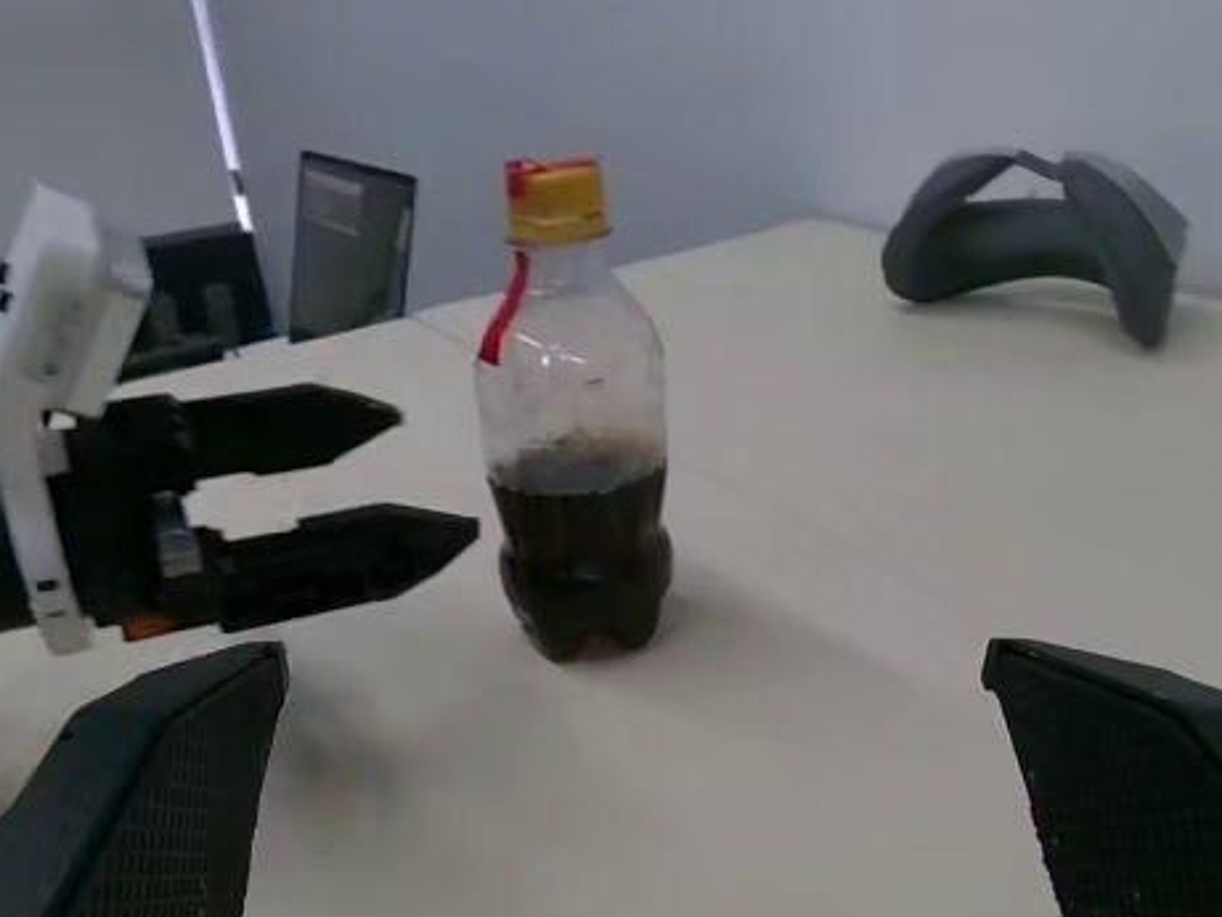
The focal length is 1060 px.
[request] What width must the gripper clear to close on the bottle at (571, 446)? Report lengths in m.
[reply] 0.060 m.
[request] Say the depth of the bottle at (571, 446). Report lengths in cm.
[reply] 32.6 cm.
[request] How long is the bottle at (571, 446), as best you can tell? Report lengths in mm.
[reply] 160 mm.
